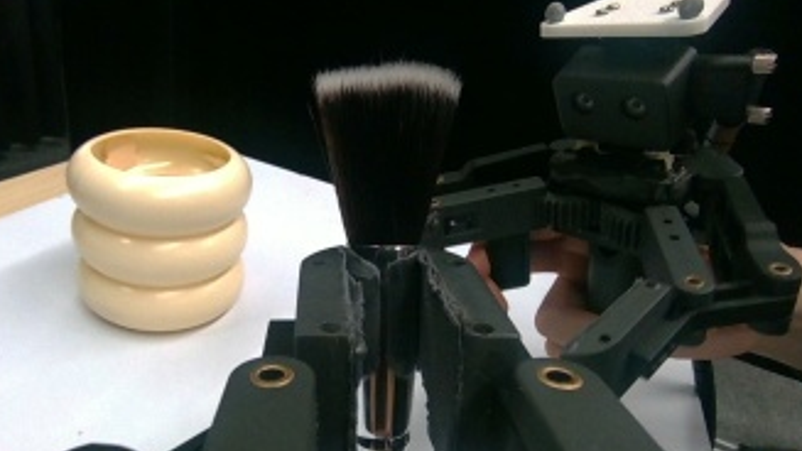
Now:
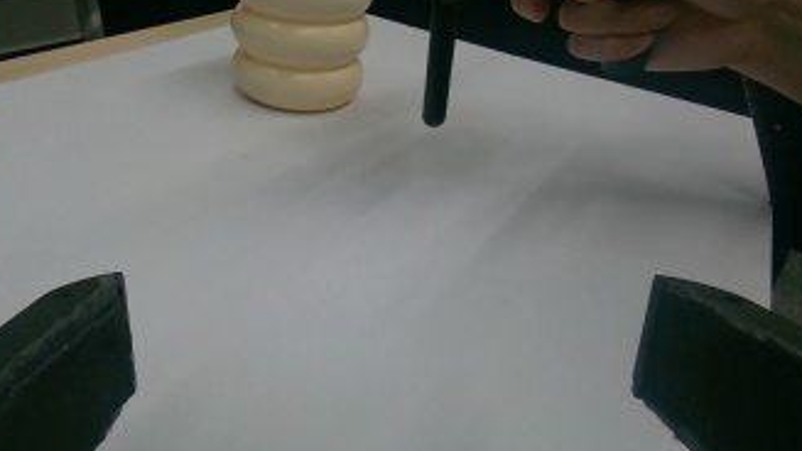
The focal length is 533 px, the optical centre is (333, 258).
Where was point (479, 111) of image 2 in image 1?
hidden
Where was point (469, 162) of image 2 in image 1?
hidden
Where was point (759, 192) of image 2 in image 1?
[680, 396]
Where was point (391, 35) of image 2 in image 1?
[279, 191]
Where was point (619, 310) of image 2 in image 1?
out of view
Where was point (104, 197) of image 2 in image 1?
out of view
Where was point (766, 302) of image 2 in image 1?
out of view
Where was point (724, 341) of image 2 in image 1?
on the gripper
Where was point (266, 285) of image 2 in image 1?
out of view
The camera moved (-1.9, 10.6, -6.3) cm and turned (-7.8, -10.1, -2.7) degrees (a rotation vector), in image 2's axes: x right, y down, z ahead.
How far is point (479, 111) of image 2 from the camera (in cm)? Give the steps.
In image 1: hidden, so can't triangulate
Depth: about 43.6 cm
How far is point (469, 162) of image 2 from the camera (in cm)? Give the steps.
In image 1: hidden, so can't triangulate
Depth: about 36.5 cm
